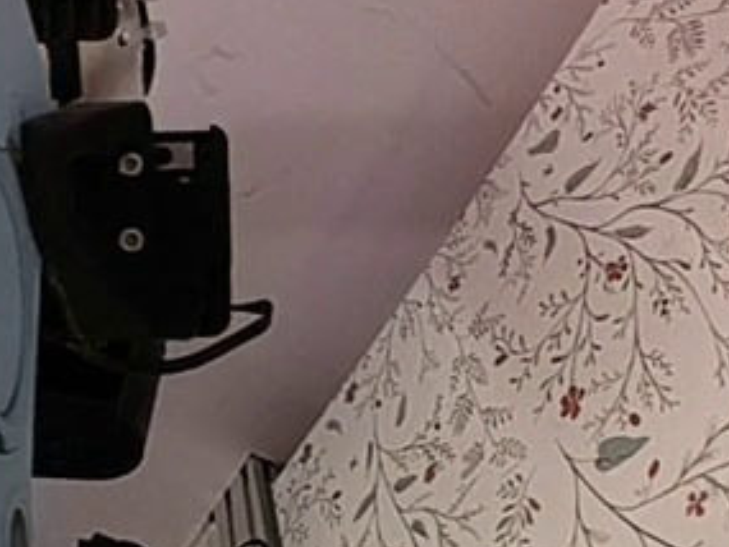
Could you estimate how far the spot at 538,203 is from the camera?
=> roughly 55.7 centimetres
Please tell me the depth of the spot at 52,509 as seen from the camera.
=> roughly 74.7 centimetres
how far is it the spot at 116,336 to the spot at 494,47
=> roughly 51.6 centimetres
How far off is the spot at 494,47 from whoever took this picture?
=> roughly 67.2 centimetres
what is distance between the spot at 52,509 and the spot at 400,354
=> roughly 37.2 centimetres
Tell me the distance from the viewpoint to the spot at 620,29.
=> roughly 56.2 centimetres
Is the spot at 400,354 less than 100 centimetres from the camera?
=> yes
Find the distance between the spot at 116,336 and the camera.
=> roughly 22.6 centimetres
